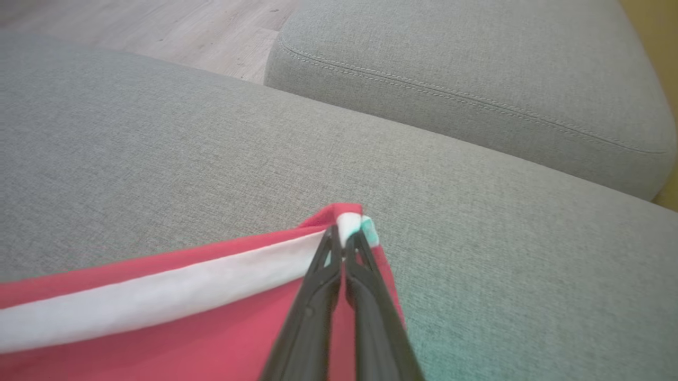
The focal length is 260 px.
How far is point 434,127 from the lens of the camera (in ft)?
1.043

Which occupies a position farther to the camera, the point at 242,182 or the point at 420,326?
the point at 242,182

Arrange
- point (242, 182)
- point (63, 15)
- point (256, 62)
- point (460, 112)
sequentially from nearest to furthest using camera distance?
point (242, 182)
point (460, 112)
point (256, 62)
point (63, 15)

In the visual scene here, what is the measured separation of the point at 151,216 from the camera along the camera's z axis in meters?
0.147

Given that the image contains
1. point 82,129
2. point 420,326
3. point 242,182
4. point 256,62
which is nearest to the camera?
point 420,326

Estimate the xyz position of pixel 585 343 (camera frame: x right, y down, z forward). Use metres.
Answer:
(0.120, 0.065, 0.122)

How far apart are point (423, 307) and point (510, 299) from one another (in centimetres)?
4.7

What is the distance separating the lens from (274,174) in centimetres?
16.9

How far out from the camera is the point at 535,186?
17.9cm

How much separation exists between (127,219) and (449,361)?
0.602 ft

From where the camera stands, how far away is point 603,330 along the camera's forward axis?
0.126 meters

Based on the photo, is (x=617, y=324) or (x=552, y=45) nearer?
(x=617, y=324)

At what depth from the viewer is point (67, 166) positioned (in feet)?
0.547

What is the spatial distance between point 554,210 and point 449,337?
0.119 metres

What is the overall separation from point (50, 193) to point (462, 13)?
0.453 meters

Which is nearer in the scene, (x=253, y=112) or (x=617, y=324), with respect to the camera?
(x=617, y=324)

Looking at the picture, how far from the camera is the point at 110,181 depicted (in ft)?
0.527

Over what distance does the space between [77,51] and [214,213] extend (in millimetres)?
282

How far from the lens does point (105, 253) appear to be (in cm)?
13.5

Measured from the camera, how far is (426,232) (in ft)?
0.494

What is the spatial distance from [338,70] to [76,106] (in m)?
0.260

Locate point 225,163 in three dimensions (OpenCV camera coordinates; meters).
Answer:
(-0.076, -0.032, 0.172)

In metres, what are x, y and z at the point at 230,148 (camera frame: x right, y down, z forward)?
(-0.076, -0.044, 0.180)
